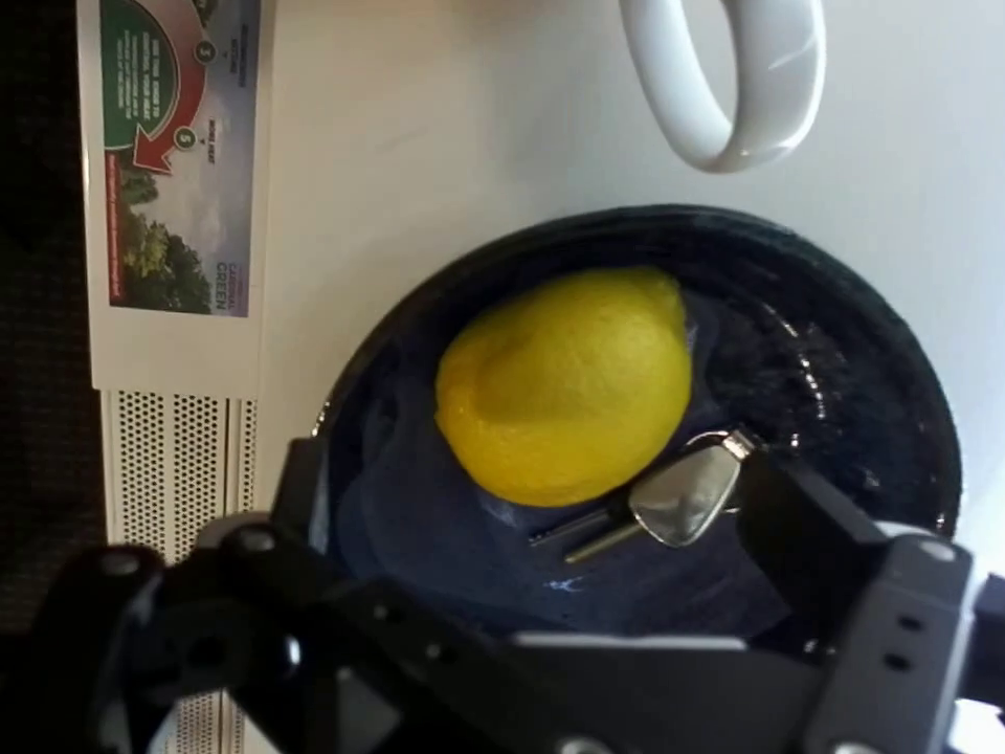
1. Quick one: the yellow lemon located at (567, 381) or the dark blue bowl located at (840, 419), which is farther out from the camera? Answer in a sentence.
The dark blue bowl is more distant.
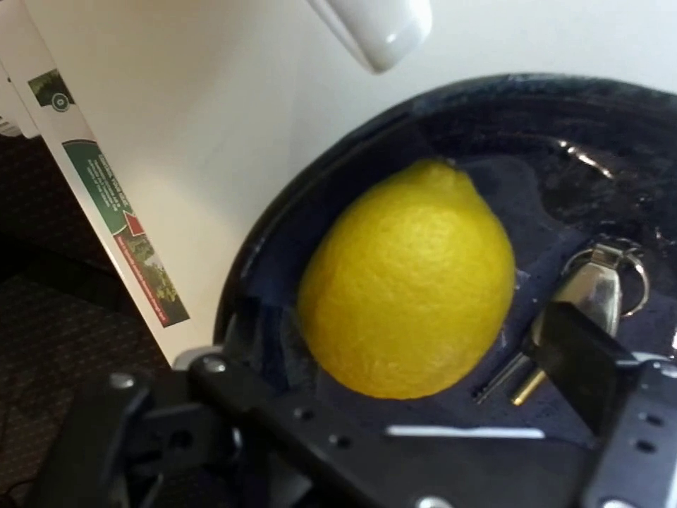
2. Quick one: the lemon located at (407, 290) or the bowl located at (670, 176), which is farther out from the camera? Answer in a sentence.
The bowl is more distant.
